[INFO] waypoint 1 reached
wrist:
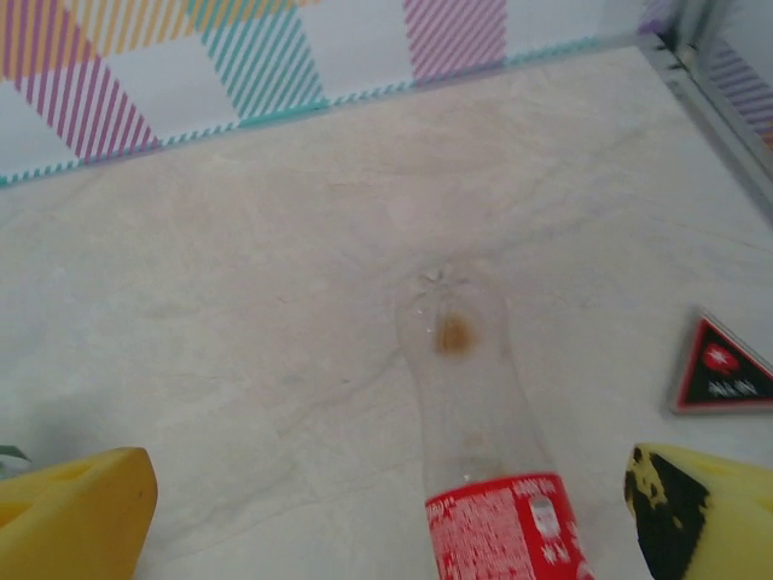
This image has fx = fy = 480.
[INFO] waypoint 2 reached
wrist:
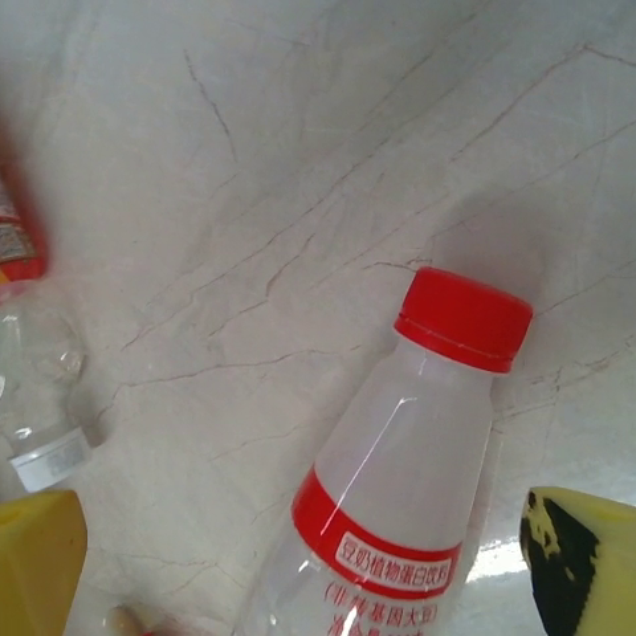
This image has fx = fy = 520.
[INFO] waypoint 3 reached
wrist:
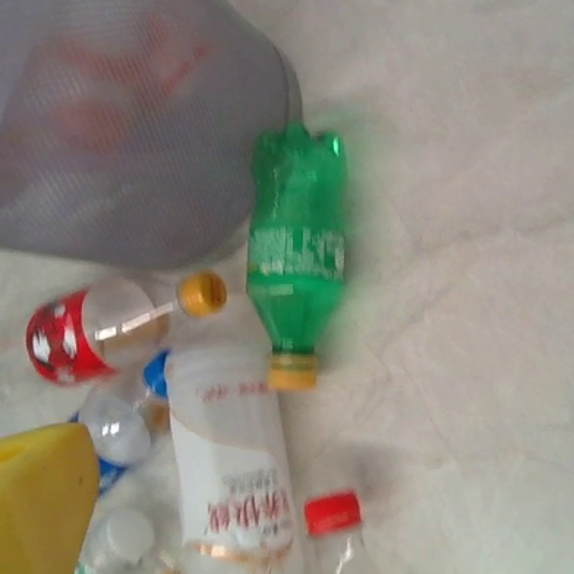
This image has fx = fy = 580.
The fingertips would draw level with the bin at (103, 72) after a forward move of 22 centimetres.
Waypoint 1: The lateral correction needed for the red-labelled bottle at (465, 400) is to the right.
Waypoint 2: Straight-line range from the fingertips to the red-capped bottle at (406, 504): 4 centimetres.
